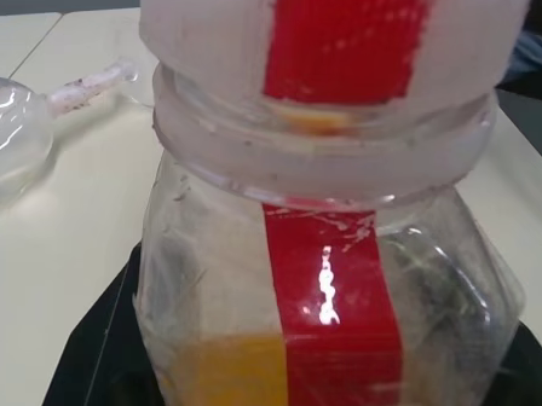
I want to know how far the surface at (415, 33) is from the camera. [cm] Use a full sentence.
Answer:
The surface at (415, 33) has a depth from the camera of 7.9 centimeters.
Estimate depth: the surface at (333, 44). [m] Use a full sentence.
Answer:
The camera sees the surface at (333, 44) at a depth of 0.077 meters.
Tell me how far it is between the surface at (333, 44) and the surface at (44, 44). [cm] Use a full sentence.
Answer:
The vector from the surface at (333, 44) to the surface at (44, 44) has a length of 45.9 centimeters.
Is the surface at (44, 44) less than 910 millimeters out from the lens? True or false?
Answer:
true
